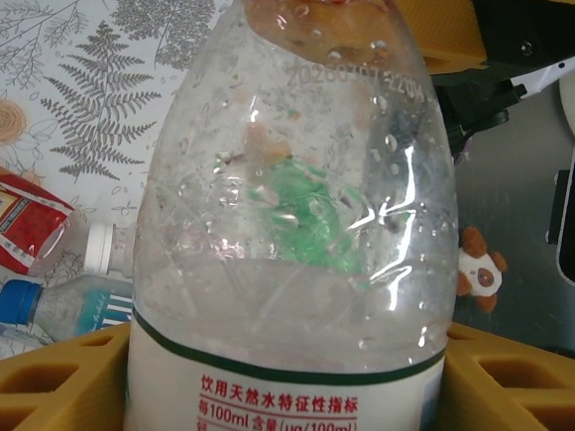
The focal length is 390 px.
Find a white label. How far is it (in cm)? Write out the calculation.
Position in the image: (179, 393)
Endpoints: (129, 375), (431, 413)
Apparent span = sqrt((431 - 129)**2 + (413 - 375)**2) = 304 px
Real span ~ 5.3 cm
Depth = focal length * real span / apparent span = 390 * 5.3 / 304 = 6.8 cm
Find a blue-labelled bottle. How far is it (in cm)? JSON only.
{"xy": [76, 307], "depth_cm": 28.0}
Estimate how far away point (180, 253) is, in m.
0.068
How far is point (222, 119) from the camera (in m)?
0.074
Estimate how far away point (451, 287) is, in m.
0.076
